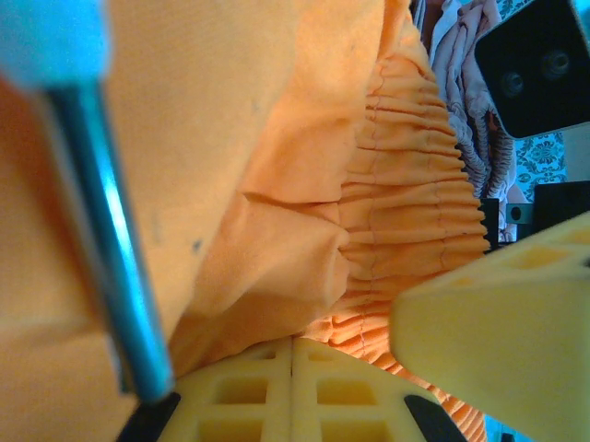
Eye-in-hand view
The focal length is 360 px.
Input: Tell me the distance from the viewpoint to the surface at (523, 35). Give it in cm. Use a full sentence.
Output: Relative to the camera, the surface at (523, 35) sits at a depth of 12.4cm.
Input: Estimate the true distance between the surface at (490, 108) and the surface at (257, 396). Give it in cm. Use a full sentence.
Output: The distance from the surface at (490, 108) to the surface at (257, 396) is 23.1cm.
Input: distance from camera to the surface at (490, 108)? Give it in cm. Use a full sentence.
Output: The image puts the surface at (490, 108) at a depth of 22.6cm.
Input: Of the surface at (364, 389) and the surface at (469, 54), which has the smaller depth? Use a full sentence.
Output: Out of the surface at (364, 389) and the surface at (469, 54), closest to the camera is the surface at (364, 389).
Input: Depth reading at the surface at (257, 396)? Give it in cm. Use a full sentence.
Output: Measured from the camera, the surface at (257, 396) is 7.1cm away.
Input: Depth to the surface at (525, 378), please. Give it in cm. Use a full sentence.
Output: In camera coordinates, the surface at (525, 378) has a depth of 6.2cm.
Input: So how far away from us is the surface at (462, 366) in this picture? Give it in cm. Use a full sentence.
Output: The camera is separated from the surface at (462, 366) by 6.8cm.
